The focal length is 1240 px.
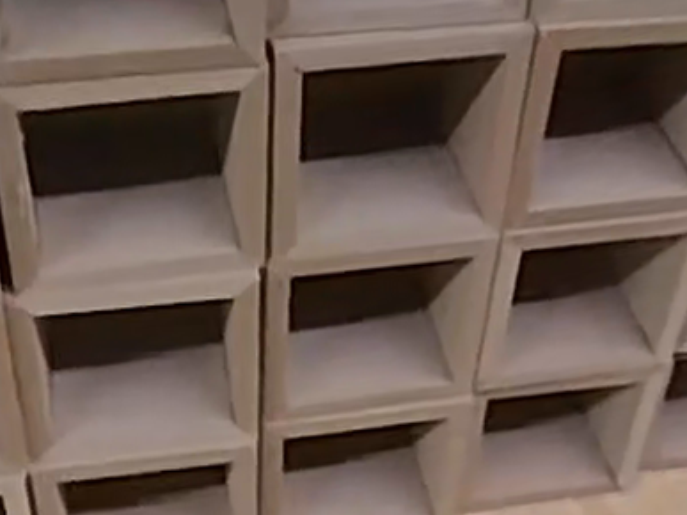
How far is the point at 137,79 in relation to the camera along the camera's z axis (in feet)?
0.871

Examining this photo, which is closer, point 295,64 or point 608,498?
point 295,64

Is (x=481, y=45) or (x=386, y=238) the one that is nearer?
(x=481, y=45)

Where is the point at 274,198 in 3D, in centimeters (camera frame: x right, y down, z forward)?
(-1.7, -1.4, 29.6)

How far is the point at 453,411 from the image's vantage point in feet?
1.186

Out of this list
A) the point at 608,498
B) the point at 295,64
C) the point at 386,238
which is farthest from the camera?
the point at 608,498

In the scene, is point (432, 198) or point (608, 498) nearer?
point (432, 198)

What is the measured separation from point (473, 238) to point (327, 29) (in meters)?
0.075

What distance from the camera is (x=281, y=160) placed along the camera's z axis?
288 millimetres

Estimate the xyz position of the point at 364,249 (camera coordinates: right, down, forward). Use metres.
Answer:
(0.005, -0.002, 0.317)

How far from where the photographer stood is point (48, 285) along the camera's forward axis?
0.975 feet

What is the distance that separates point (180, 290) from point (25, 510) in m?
0.087

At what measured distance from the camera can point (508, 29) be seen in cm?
28.0

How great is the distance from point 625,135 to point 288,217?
108 millimetres

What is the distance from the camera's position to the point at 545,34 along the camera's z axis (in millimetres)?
282

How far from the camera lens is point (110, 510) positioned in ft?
1.239

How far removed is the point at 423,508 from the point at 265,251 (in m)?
0.134

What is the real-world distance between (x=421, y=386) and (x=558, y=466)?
80 millimetres

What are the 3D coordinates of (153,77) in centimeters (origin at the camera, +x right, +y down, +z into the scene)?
(-4.1, -3.9, 26.6)

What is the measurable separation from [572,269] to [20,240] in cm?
17.7

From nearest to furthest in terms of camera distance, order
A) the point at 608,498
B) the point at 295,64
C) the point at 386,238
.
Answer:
the point at 295,64 → the point at 386,238 → the point at 608,498

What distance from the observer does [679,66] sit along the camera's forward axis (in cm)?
33.9

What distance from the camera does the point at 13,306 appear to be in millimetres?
297
